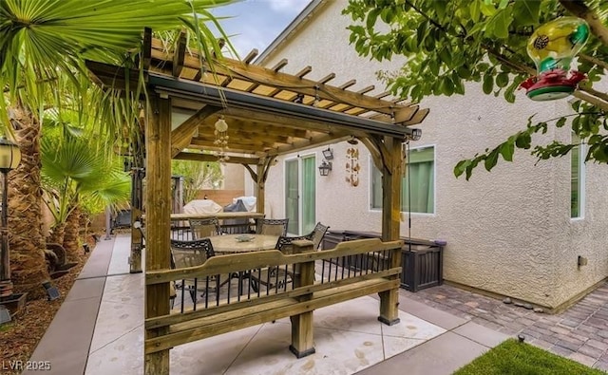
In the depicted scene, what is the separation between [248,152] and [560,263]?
6203 mm

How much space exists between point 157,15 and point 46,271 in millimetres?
4467

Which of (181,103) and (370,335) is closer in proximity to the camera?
(181,103)

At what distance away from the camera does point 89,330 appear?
10.8 ft

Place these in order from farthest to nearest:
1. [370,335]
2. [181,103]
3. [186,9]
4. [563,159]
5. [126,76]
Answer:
[563,159], [370,335], [181,103], [126,76], [186,9]

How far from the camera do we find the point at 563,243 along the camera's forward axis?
162 inches

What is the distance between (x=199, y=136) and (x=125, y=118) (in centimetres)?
268

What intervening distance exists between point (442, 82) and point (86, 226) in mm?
9422

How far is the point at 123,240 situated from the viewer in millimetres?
8883

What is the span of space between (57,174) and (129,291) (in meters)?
2.30

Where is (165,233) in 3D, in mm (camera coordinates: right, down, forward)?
(-1190, 393, 2412)

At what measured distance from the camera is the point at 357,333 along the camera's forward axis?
3.40m

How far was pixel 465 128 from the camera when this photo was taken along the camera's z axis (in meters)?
4.84

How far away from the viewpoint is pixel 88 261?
20.7 ft

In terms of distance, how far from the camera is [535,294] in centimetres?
412

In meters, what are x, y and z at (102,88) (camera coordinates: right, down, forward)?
(-1.68, -0.82, 2.33)

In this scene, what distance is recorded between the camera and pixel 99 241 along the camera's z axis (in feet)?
28.0

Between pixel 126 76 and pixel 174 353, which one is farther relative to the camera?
pixel 174 353

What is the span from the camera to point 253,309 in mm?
2779

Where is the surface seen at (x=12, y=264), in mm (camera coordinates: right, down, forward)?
(-3886, 1027, 3738)

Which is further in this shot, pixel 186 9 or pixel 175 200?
pixel 175 200

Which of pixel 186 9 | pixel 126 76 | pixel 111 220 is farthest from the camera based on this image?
pixel 111 220

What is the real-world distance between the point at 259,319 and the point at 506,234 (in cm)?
400
